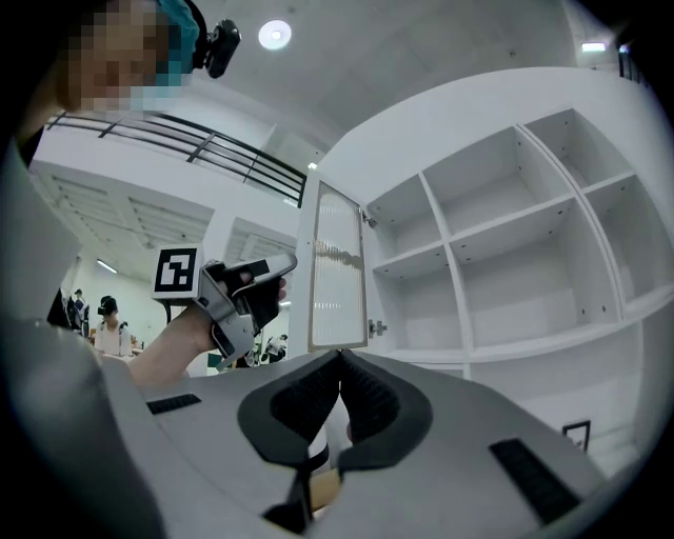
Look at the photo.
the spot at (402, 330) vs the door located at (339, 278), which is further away spot at (402, 330)
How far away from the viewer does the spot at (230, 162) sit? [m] 1.843
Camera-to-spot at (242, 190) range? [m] 1.539
